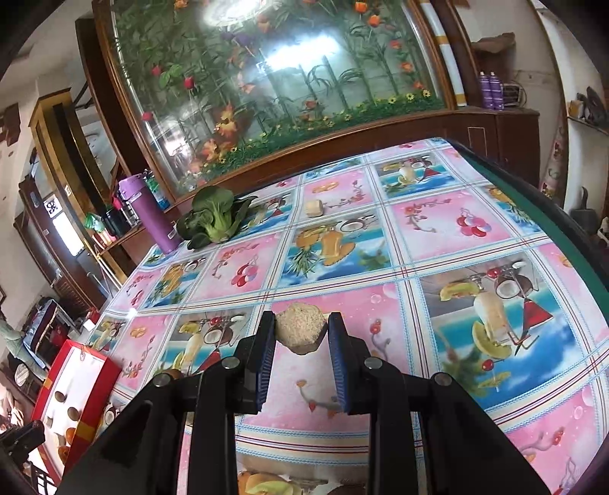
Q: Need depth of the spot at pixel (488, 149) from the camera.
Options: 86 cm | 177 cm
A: 86 cm
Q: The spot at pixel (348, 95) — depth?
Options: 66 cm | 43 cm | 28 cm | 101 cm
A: 101 cm
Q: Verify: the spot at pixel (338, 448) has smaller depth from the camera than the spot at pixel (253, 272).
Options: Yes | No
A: Yes
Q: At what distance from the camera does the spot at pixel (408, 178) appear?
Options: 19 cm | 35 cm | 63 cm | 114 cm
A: 35 cm
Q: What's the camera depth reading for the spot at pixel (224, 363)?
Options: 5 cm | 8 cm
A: 8 cm
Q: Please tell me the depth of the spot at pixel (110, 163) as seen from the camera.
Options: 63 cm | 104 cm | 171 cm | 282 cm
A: 282 cm
